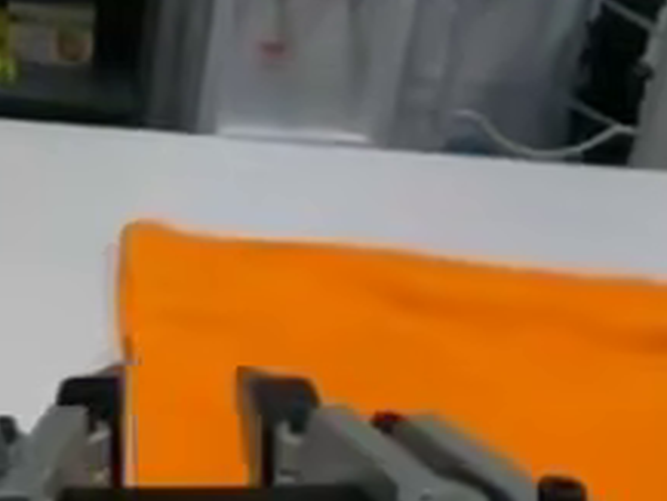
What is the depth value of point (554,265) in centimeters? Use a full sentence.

From the lens, point (554,265) is about 50.4cm away.

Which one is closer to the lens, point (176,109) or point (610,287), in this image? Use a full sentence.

Between point (176,109) and point (610,287), the one that comes first in depth is point (610,287).

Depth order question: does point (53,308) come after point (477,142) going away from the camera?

No

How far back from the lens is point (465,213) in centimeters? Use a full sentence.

Looking through the camera, point (465,213) is about 54.0cm away.

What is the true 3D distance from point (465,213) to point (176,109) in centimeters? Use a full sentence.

In the real scene, point (465,213) and point (176,109) are separated by 108.9cm, point to point.

